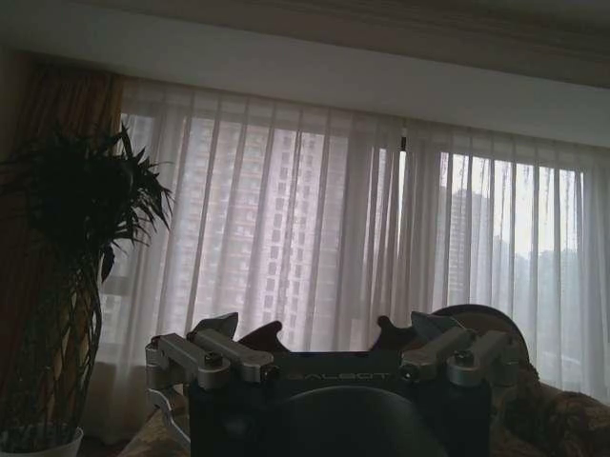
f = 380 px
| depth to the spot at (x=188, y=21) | 1.70 m |
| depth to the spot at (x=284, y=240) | 2.49 m |
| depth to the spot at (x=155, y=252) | 2.40 m |
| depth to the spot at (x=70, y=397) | 2.01 m |
